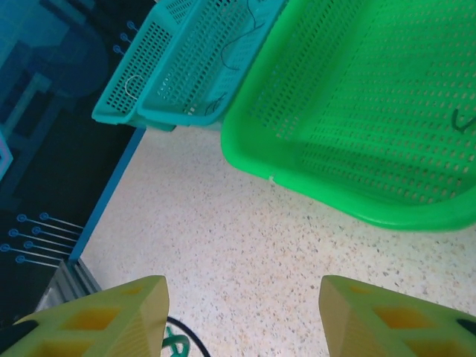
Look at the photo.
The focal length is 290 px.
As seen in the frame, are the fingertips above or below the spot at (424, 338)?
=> Above.
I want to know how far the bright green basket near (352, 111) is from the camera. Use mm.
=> 337 mm.
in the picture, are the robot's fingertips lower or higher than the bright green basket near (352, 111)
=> Lower.
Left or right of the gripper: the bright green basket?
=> Right.
